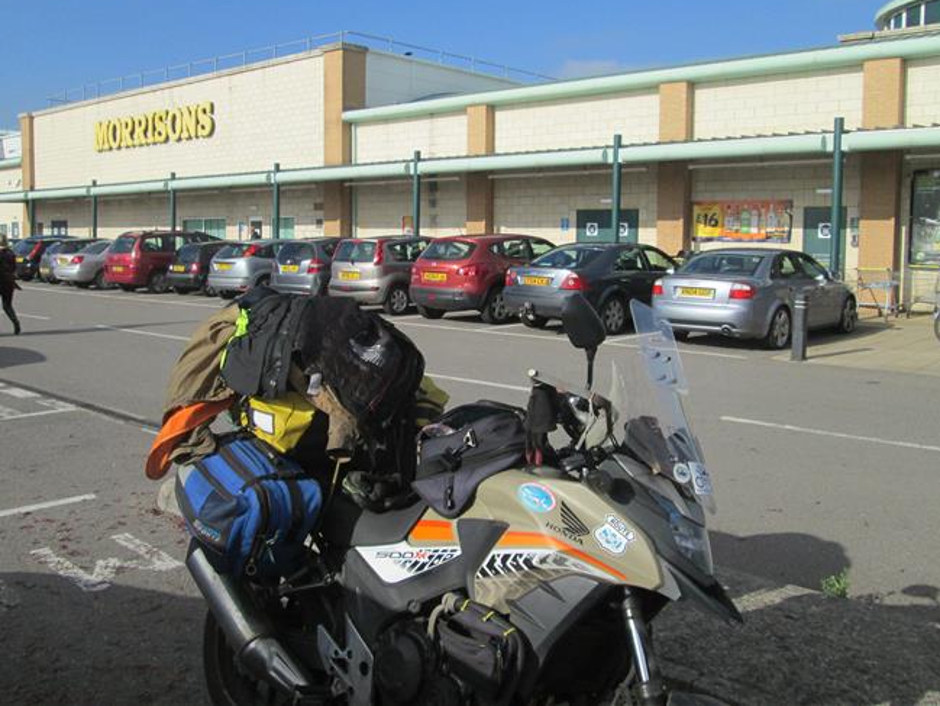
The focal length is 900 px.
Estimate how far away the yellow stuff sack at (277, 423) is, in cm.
305.9
